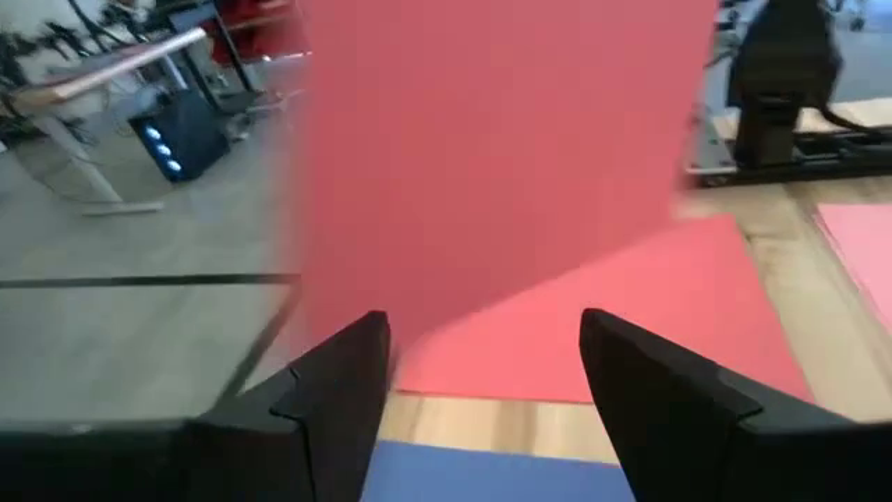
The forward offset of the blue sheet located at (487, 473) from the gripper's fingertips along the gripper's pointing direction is 0.148 meters.
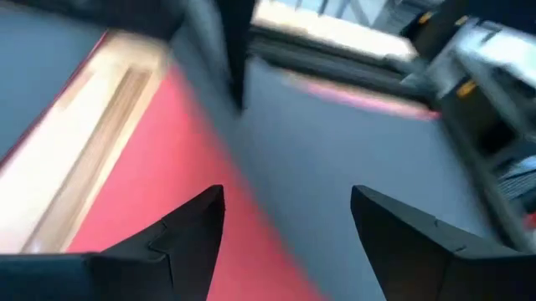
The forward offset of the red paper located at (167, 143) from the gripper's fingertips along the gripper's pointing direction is 0.102 meters.
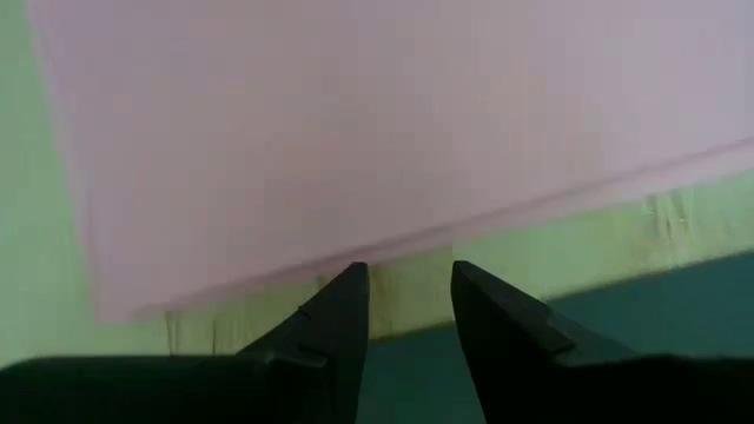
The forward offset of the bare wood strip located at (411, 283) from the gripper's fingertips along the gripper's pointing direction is 0.009 meters.
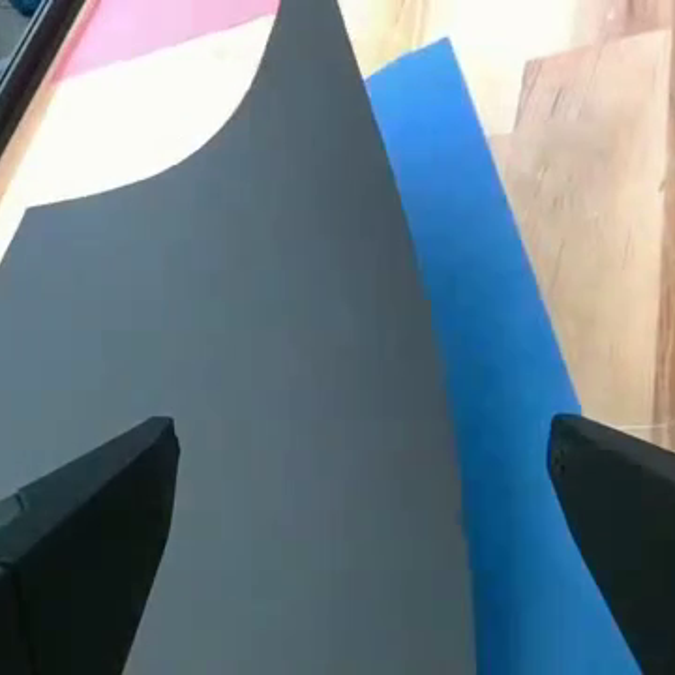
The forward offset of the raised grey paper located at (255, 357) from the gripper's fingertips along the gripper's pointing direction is 0.099 meters.
